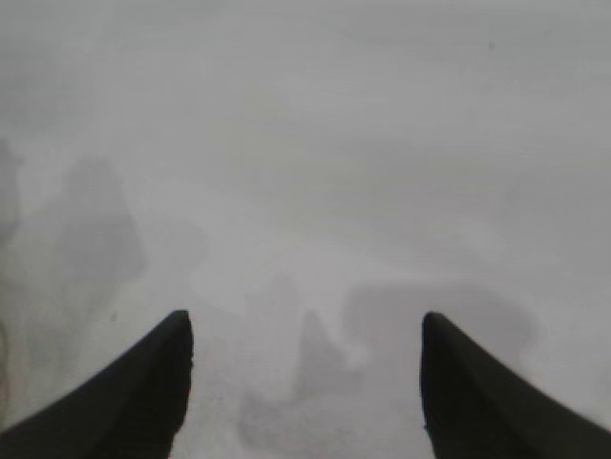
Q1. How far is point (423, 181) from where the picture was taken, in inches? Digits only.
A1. 10.0

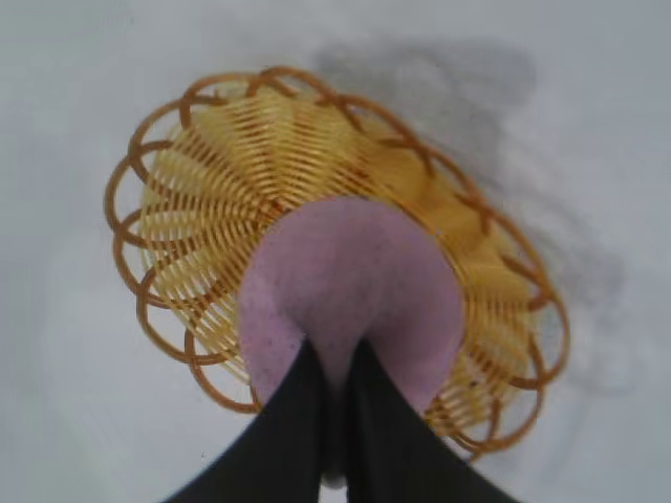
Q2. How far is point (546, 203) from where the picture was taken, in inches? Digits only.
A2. 8.5

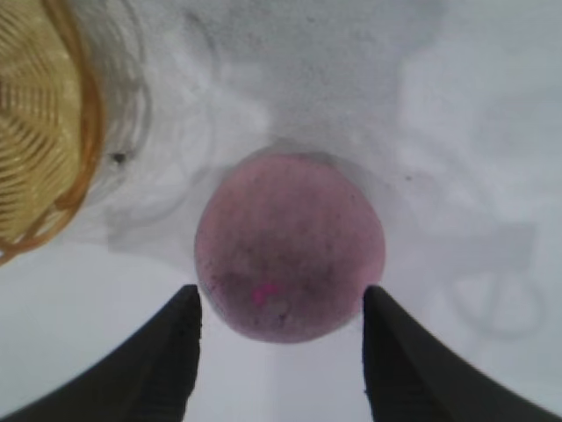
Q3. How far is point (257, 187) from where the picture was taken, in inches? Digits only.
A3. 5.4

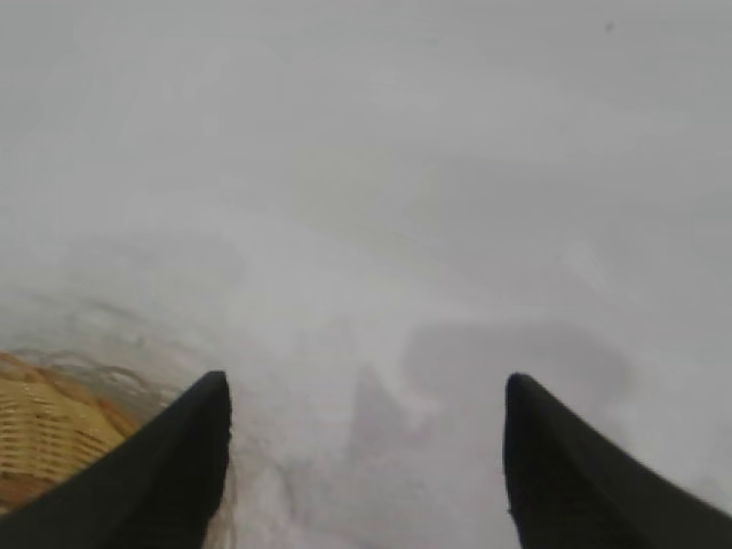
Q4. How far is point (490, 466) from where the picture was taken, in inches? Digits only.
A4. 8.7

